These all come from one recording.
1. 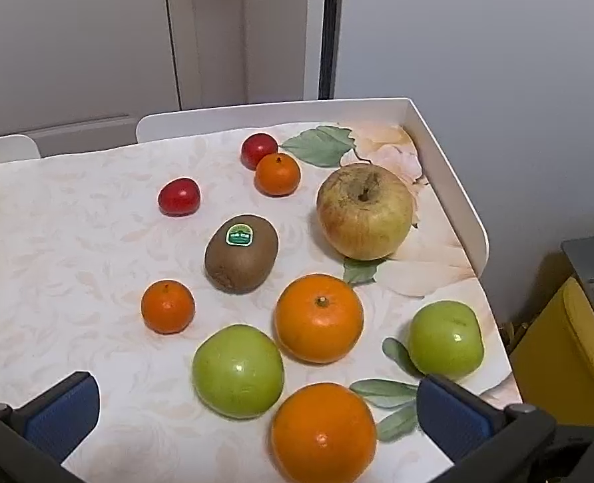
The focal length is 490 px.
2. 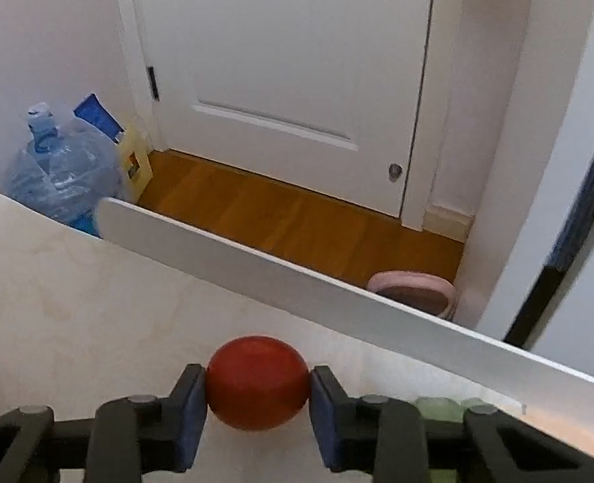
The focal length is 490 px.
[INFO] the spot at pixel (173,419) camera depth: 97 millimeters
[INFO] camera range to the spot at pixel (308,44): 1083 millimeters
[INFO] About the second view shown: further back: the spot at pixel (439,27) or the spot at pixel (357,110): the spot at pixel (357,110)
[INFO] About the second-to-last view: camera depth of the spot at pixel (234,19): 1246 millimeters
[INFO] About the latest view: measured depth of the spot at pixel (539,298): 243 millimeters
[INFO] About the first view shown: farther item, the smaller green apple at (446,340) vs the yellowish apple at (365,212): the yellowish apple
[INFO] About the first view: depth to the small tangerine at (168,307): 324 millimeters
